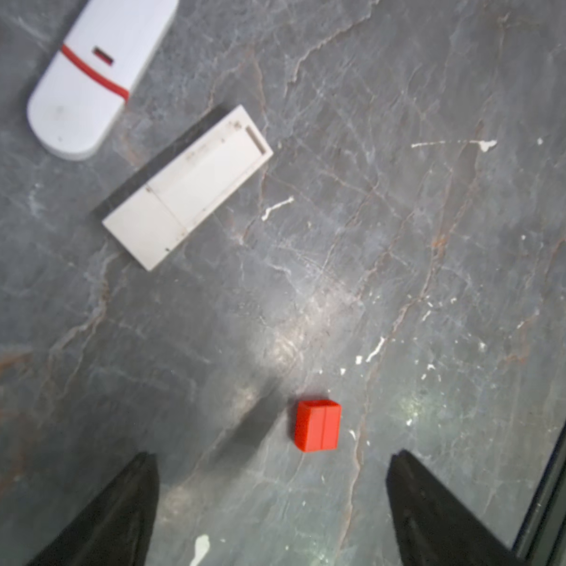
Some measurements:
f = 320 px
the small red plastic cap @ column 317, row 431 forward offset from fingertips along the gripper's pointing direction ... 2.2 centimetres
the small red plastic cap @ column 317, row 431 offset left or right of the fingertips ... right by 1.7 centimetres
